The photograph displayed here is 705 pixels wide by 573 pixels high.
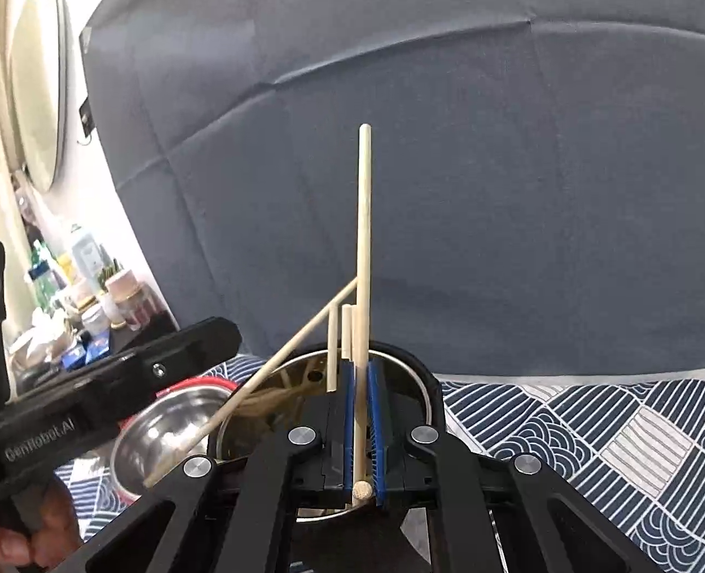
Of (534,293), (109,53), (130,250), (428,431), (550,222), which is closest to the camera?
(428,431)

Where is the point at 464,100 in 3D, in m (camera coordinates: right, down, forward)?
(0.076, -0.127, 0.195)

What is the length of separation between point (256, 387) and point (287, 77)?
0.770 ft

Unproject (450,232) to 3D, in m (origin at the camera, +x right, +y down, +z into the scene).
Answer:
(0.076, -0.042, 0.253)

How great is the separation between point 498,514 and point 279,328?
36.8 centimetres

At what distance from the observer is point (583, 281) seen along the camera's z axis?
22.2 cm

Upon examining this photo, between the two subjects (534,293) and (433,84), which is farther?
(534,293)

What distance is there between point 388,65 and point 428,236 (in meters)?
0.14

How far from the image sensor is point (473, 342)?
0.980 feet

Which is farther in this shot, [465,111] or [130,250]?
[130,250]

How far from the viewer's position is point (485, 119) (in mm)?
196

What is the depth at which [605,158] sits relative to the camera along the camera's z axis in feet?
0.56

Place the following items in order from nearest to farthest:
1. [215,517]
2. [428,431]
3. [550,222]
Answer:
[215,517] < [428,431] < [550,222]

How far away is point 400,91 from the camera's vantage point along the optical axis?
0.688 feet

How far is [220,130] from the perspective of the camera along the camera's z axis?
0.946 feet

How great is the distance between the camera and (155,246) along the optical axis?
1.483ft

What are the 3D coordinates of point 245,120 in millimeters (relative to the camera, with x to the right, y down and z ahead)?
(-98, -152, 271)

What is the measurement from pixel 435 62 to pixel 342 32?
0.07 meters

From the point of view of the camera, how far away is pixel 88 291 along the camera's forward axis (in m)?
0.57

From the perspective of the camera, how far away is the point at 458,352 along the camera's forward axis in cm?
31.3

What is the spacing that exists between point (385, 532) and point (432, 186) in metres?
0.22

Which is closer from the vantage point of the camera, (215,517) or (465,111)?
(215,517)

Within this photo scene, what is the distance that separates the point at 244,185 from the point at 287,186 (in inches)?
2.08
